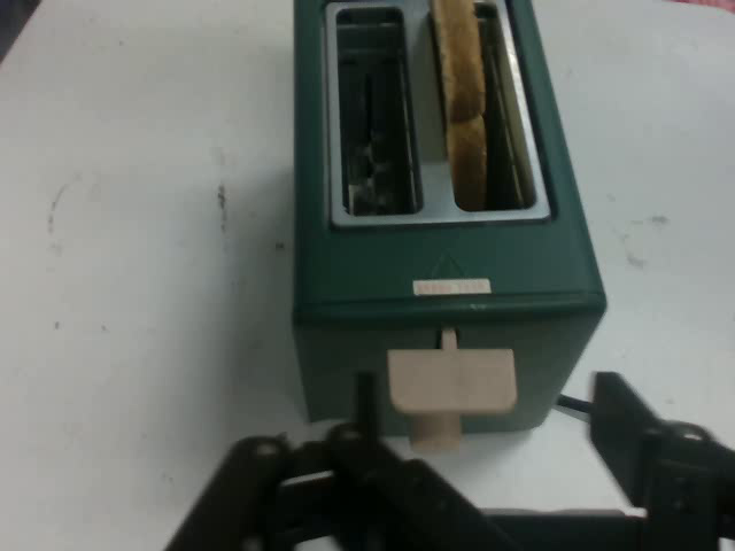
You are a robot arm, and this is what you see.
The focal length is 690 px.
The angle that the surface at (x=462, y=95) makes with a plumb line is 7 deg.
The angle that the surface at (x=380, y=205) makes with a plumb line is 46 deg.
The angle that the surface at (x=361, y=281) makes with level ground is 5 deg.
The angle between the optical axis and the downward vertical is 32 deg.
